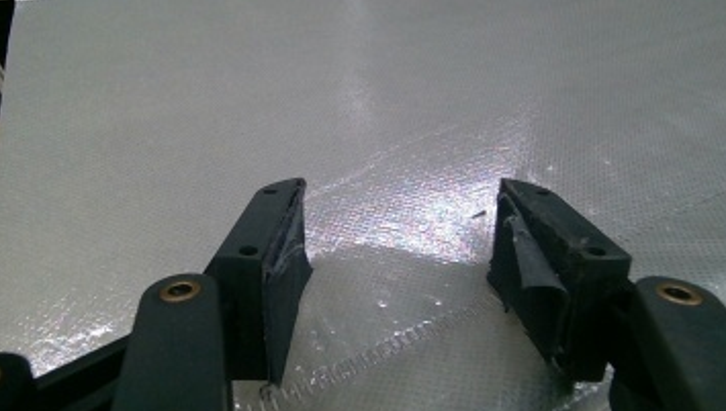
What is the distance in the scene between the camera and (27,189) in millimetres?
175

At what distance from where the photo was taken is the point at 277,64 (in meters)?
0.238

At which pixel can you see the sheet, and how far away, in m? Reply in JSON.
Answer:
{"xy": [340, 80], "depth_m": 0.227}

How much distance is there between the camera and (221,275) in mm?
75

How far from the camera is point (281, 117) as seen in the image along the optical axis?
20.6 centimetres

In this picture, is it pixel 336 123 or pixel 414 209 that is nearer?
pixel 414 209

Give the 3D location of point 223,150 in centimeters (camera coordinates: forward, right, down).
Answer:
(19.1, -6.0, -2.4)

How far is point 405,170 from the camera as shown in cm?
18.1

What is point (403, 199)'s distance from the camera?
16.9 centimetres

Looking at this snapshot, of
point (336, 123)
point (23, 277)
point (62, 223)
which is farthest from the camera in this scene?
point (336, 123)

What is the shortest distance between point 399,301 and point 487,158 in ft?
0.281

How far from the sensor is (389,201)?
0.554 feet

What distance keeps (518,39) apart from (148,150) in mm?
207

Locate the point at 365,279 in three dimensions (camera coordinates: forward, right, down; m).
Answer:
(0.137, 0.001, 0.022)

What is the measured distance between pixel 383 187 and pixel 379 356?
78 mm

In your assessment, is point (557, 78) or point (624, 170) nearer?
point (624, 170)

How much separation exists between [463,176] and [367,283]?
6.7 centimetres

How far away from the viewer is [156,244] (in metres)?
0.155
